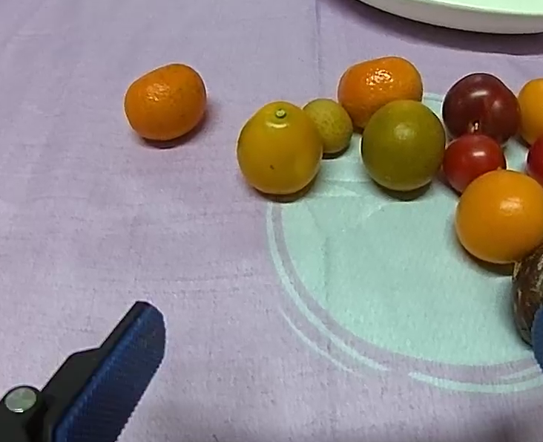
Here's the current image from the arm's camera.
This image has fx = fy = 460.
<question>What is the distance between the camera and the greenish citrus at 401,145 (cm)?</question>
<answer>17.9 centimetres</answer>
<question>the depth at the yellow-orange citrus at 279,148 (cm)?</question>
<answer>18.3 centimetres</answer>
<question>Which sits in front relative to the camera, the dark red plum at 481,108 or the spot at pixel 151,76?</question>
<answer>the dark red plum at 481,108</answer>
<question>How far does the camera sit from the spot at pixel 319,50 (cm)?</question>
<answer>27.2 centimetres</answer>
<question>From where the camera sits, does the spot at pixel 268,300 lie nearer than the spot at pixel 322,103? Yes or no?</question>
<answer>yes</answer>
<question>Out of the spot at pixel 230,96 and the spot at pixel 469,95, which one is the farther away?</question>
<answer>the spot at pixel 230,96</answer>
